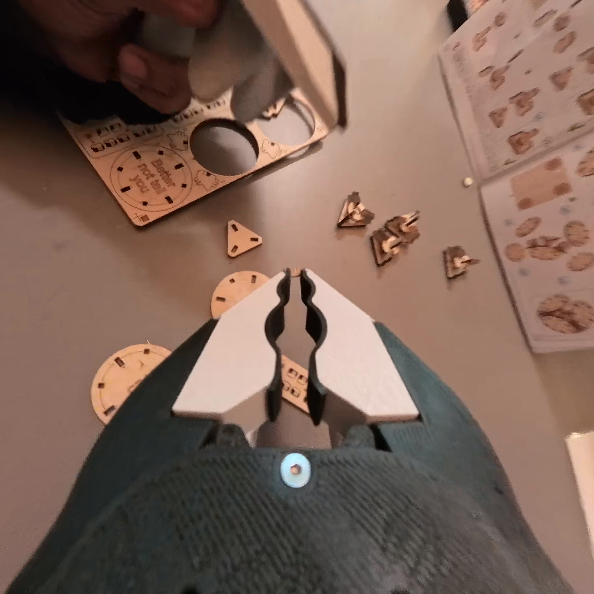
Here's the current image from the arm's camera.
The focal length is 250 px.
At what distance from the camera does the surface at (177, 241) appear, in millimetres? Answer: Around 187 mm
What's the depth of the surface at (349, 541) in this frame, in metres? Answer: Around 0.042 m
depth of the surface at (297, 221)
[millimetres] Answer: Around 216 mm
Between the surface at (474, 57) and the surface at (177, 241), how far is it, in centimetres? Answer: Around 36.7 cm
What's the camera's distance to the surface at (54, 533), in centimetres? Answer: Around 4.5 cm
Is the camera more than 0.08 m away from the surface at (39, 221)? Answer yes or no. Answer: Yes
